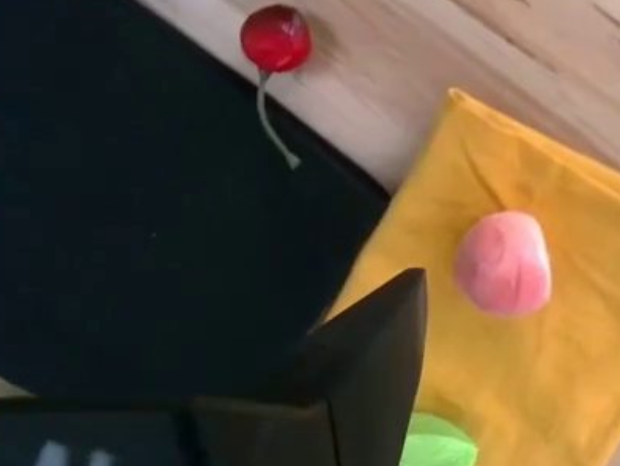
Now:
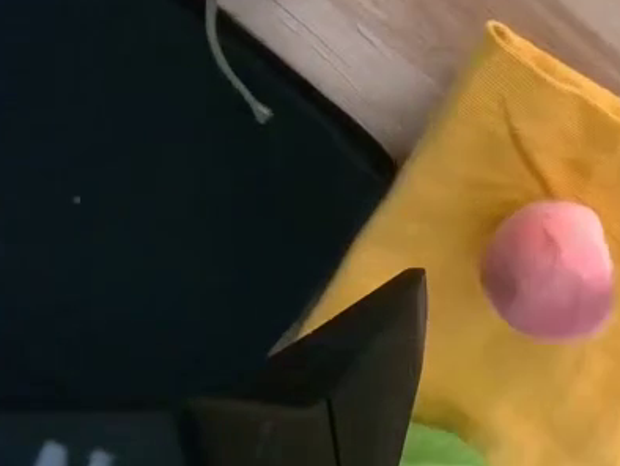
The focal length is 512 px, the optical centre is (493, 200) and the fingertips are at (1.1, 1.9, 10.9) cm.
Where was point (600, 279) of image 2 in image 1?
[542, 269]
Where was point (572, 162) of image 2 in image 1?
[516, 185]
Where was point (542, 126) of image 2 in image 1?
[493, 160]
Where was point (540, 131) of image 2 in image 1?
[492, 163]
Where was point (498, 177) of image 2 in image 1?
[463, 197]
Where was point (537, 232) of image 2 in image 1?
[494, 236]
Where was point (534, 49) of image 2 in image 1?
[483, 106]
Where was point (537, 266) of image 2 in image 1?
[495, 262]
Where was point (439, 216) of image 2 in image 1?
[421, 229]
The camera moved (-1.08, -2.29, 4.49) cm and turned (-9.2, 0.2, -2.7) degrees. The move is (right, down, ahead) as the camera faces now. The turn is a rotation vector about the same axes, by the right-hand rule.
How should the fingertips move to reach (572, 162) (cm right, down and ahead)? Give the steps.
Match in image 1: (516, 185)
Lens distortion: small
Corrected for the turn = (516, 185) rotated by (9.2, -0.2, 2.7) degrees = (517, 103)
Disparity in y = 103 - 162 = -59 px
Pixels from centre = 103 - 200 = -97 px
Depth = (focal length × move down - pixels from centre × move ahead) / disparity = (512 × (-2.29) - (-97) × 4.49) / (-59) = (-1172.48 - (-435.53)) / (-59) = -736.95 / (-59) = 12.5 cm
Right of the camera = (x - centre x) × depth / focal length = (572 - 493) × 12.5 / 512 = 1.9 cm
Down from the camera = (y - centre y) × depth / focal length = (162 - 200) × 12.5 / 512 = -0.9 cm
Offset = (right, down, depth) - fingertips = (1.9, -0.9, 12.5) - (1.1, 1.9, 10.9) = (0.8, -2.8, 1.6) cm
Between the fingers? no
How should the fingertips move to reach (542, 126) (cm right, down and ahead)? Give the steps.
Match in image 1: (493, 160)
Lens distortion: small
Corrected for the turn = (493, 160) rotated by (9.2, -0.2, 2.7) degrees = (495, 76)
Disparity in y = 76 - 126 = -50 px
Pixels from centre = 76 - 200 = -124 px
Depth = (focal length × move down - pixels from centre × move ahead) / disparity = (512 × (-2.29) - (-124) × 4.49) / (-50) = (-1172.48 - (-556.76)) / (-50) = -615.72 / (-50) = 12.3 cm
Right of the camera = (x - centre x) × depth / focal length = (542 - 493) × 12.3 / 512 = 1.2 cm
Down from the camera = (y - centre y) × depth / focal length = (126 - 200) × 12.3 / 512 = -1.8 cm
Offset = (right, down, depth) - fingertips = (1.2, -1.8, 12.3) - (1.1, 1.9, 10.9) = (0.1, -3.7, 1.4) cm
Between the fingers? no
